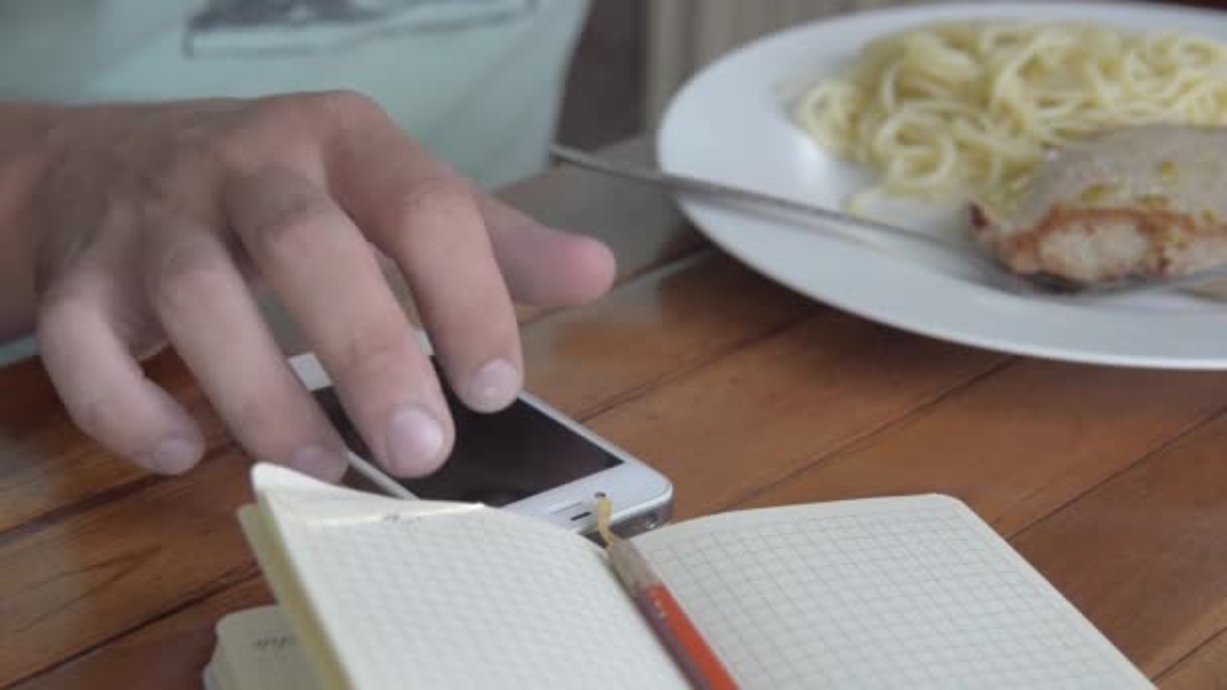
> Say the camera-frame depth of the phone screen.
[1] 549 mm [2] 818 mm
1
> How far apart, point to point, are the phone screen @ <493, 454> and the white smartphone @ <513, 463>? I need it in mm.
6 mm
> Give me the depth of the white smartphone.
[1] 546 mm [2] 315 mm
1
